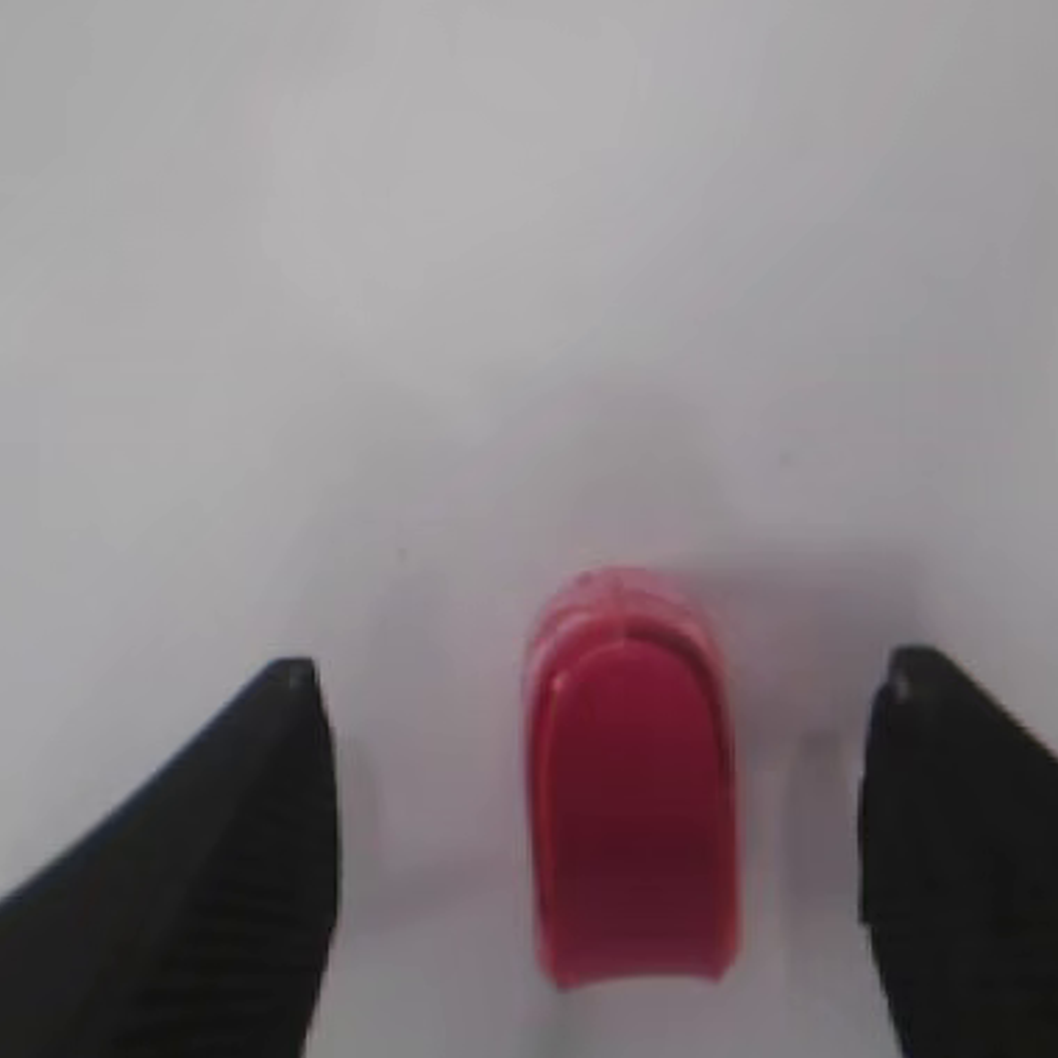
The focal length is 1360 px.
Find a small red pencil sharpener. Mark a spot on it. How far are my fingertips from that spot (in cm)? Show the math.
Where the fingertips would meet: at (594, 693), depth ≈ 12.1 cm
Small red pencil sharpener: at (630, 722), depth ≈ 12.5 cm
Forward = object depth − fingertip depth = 12.5 − 12.1 = 0.4 cm
Right of the fingertips ≈ 0.3 cm
Down from the fingertips ≈ 0.3 cm
Distance = √(forward² + right² + down²) = √(0.4² + 0.3² + 0.3²) = 0.6 cm
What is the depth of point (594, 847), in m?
0.127
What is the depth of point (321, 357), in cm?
16.2
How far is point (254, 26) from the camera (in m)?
0.165
